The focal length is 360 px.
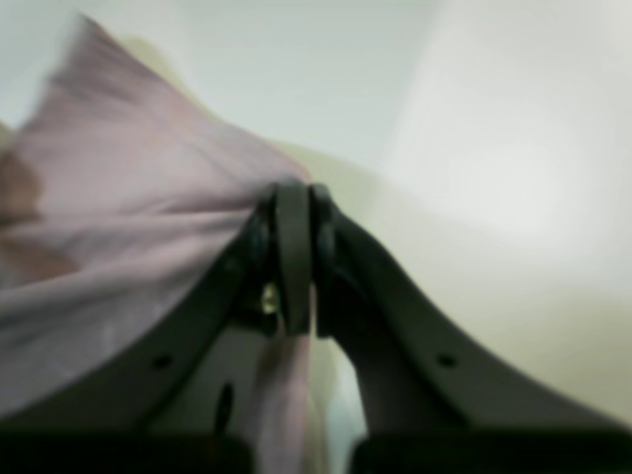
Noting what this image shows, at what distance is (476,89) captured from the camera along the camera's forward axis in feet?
0.492

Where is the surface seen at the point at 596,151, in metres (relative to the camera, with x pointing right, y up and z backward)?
(0.113, 0.034, -0.148)

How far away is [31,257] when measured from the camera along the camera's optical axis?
13.7 cm

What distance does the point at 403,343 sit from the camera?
6.2 cm

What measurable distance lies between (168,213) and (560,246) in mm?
158

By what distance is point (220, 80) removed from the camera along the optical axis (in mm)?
155

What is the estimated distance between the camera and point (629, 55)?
14.7 cm

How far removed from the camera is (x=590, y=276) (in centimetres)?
14.7

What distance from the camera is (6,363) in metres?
0.137

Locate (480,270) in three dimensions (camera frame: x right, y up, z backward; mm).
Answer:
(67, -14, -149)

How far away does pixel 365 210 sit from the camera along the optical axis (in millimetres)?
151

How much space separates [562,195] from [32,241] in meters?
0.212

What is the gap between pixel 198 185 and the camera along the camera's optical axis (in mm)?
139

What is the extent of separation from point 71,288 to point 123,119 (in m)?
0.070

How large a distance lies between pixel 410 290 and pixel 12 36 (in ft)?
0.681

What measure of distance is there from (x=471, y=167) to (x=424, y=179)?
0.065 feet

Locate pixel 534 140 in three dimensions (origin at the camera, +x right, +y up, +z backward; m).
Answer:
(0.089, 0.039, -0.149)

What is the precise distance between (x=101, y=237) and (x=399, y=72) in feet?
0.452
